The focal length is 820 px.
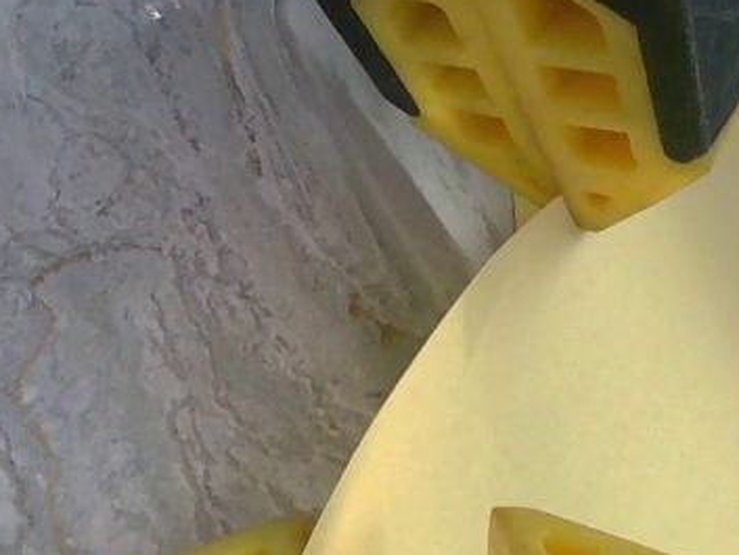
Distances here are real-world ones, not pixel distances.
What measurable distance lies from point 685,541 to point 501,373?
0.051 meters

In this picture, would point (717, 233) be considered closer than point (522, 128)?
No

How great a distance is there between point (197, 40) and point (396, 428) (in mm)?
82

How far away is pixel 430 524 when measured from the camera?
12.1 centimetres

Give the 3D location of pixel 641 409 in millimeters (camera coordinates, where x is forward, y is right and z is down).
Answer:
(143, 48, 23)

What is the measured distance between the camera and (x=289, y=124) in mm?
154

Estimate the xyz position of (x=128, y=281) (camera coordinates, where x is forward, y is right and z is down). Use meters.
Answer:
(0.131, -0.038, 0.001)

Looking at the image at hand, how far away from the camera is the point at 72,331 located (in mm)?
125

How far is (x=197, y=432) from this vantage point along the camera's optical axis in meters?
0.127

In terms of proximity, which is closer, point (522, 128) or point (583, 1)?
point (583, 1)

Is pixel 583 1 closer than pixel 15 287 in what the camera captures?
Yes

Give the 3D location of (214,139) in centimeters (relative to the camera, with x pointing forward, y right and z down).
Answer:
(14.6, -2.8, -2.5)

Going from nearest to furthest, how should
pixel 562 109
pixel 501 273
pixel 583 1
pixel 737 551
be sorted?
pixel 583 1, pixel 562 109, pixel 501 273, pixel 737 551

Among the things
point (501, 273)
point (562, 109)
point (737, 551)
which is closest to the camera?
point (562, 109)

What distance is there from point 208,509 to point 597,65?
84 mm

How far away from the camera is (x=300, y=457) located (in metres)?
0.132

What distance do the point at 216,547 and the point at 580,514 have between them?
0.074m

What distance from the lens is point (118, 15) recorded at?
14.7 centimetres

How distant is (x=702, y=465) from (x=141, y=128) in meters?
0.117

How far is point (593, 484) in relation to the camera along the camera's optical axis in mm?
137

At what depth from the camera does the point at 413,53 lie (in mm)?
110

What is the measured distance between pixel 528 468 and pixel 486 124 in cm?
5.5

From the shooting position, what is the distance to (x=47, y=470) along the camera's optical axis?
0.117 metres
